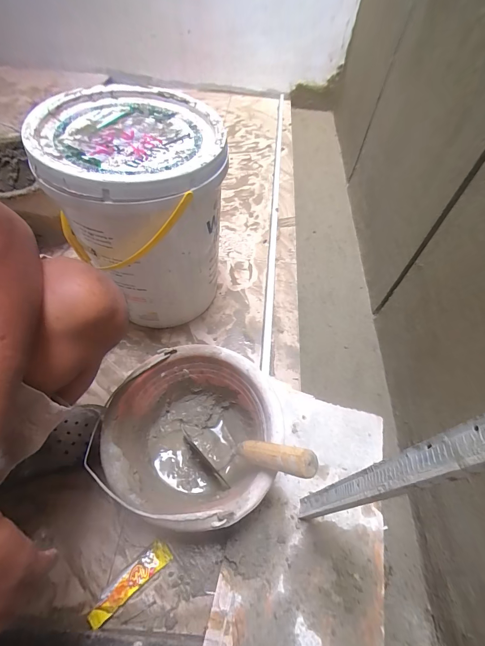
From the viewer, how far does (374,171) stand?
0.951 meters

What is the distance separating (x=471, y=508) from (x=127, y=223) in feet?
2.097

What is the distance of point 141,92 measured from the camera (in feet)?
1.825

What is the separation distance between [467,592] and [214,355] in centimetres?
48.3

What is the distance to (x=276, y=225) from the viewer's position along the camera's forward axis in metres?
0.941

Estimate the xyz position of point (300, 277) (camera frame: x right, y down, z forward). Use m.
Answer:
(0.168, -0.132, 0.875)

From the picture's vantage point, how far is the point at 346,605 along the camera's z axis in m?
0.430

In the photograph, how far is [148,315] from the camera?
26.13 inches

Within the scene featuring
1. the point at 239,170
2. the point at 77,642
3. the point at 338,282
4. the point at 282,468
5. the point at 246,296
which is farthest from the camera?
the point at 239,170

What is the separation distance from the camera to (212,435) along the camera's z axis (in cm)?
56.4

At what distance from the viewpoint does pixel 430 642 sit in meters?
0.464

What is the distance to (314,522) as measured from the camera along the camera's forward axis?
0.483m

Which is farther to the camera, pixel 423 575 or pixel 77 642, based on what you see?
pixel 423 575

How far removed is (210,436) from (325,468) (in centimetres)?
21.0

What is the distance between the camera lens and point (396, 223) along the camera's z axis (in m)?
0.770

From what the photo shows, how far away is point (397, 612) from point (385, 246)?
0.750 metres

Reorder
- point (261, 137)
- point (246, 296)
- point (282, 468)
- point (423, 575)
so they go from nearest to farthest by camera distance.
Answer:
point (282, 468)
point (423, 575)
point (246, 296)
point (261, 137)

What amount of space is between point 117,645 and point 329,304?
2.507 ft

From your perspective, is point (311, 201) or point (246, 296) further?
point (311, 201)

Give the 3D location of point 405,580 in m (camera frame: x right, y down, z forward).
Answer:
(0.273, 0.431, 0.511)

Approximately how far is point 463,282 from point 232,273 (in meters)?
0.508

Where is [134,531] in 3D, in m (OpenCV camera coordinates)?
(-0.175, 0.339, 0.495)

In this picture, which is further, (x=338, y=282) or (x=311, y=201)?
(x=311, y=201)
